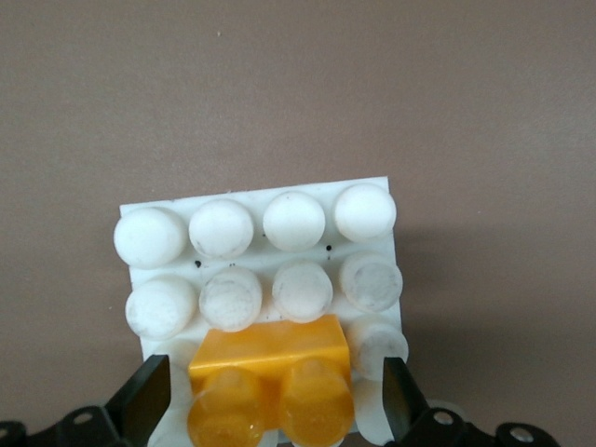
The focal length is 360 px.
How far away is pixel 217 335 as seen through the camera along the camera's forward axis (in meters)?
0.164

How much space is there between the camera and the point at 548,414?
0.642 feet

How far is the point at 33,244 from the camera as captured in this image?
17.2 centimetres

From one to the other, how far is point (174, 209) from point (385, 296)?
0.106m

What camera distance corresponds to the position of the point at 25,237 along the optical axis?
0.562 feet

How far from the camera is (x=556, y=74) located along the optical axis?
181 millimetres

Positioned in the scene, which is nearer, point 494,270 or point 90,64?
point 90,64

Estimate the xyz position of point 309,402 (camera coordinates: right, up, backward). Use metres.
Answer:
(0.003, -0.063, -0.128)

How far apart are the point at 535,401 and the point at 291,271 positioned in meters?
0.154

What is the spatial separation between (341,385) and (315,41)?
153 mm

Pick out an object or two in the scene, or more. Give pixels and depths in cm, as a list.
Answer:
- yellow block (270, 377): 14.3 cm

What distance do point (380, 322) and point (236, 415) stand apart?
0.259 feet

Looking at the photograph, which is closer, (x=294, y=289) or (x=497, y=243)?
(x=294, y=289)

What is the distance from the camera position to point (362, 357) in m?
0.167

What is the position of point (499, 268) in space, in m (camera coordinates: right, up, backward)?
(0.104, -0.021, -0.187)

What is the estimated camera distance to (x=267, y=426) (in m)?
0.146

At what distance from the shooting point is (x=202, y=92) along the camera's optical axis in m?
0.171
